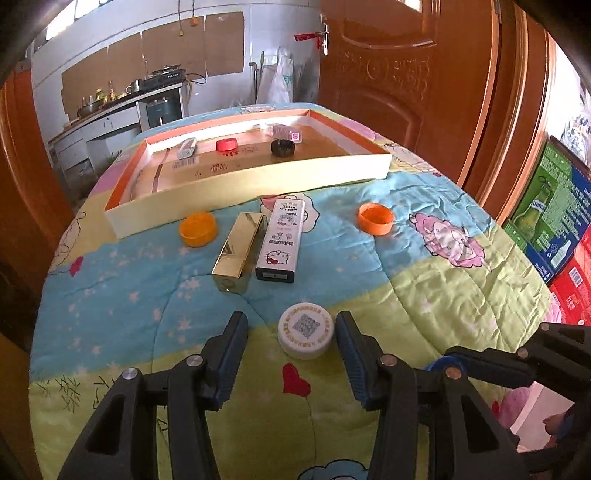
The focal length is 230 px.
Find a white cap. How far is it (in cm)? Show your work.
Location: (306, 327)
Opposite edges: (278, 331), (333, 331)
Size in pixels = 333 − 278 = 55 px
Real size ≈ 2.8 cm
Distance from the camera = focal length × real size / size in pixels = 230 × 2.8 / 55 = 11.7 cm
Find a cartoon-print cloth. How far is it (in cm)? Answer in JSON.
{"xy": [140, 300], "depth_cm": 12.8}
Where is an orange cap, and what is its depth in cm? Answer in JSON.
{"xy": [374, 217], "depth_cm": 18.0}
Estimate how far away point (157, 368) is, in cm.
10.1
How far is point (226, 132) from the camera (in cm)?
33.3
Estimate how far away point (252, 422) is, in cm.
8.8
